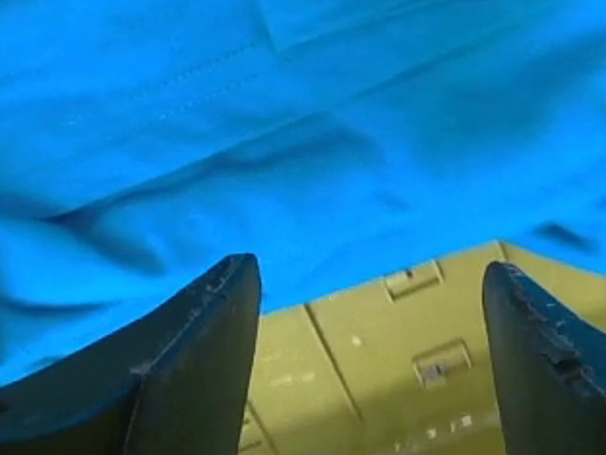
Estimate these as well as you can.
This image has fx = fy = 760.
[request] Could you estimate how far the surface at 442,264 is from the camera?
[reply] Approximately 23.7 centimeters.
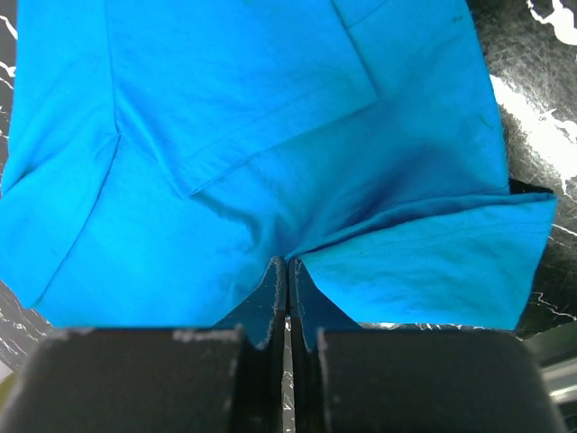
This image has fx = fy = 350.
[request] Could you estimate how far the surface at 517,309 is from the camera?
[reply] Approximately 20.1 centimeters.
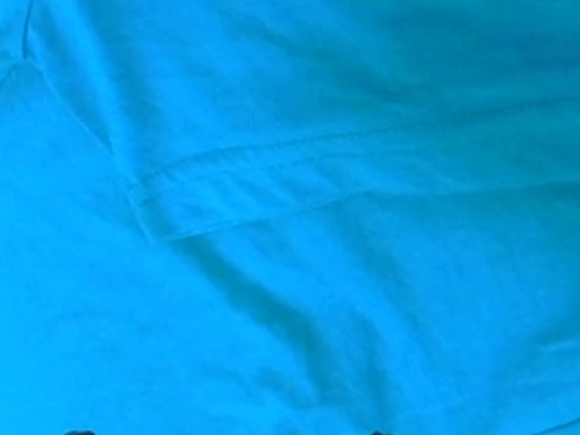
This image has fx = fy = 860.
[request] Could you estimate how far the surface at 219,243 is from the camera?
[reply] Approximately 27.7 centimeters.
